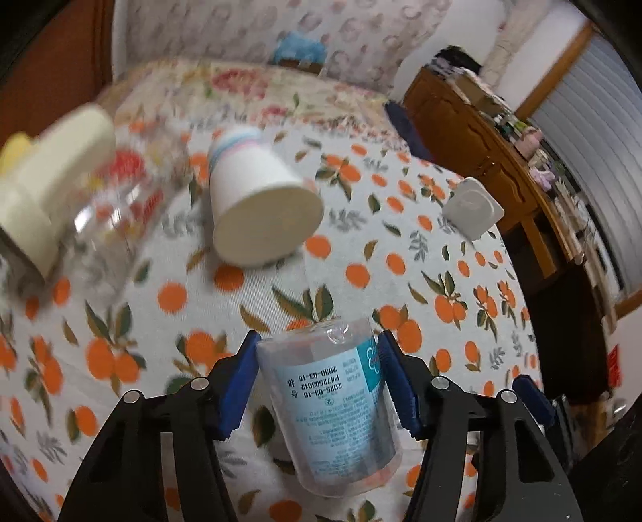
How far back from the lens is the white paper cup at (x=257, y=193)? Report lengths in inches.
4.5
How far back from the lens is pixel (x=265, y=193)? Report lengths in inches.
4.6
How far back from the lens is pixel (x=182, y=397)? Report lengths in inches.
2.6
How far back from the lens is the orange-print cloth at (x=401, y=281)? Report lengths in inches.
8.1
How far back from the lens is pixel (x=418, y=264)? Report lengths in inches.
8.8
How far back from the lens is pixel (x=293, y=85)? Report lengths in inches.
34.7
